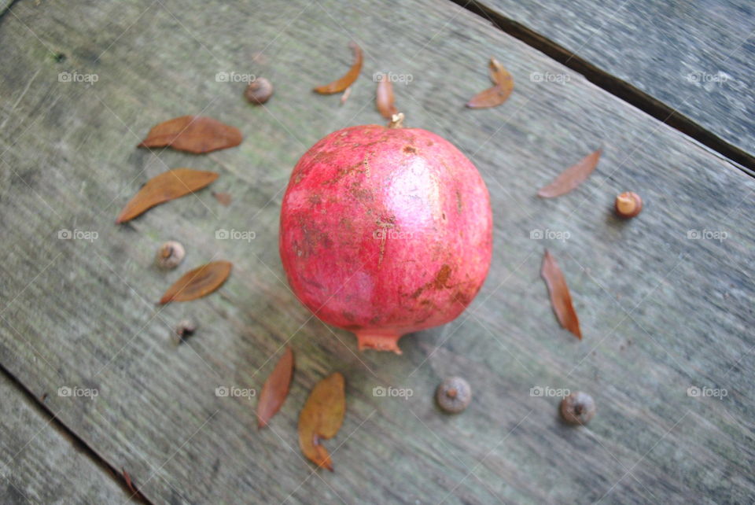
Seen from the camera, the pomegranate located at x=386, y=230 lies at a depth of 272 millimetres.
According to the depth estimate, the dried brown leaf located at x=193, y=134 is 378 millimetres from the camera.
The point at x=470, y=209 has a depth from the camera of 289 millimetres.
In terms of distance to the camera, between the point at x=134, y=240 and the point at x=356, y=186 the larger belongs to the point at x=134, y=240.
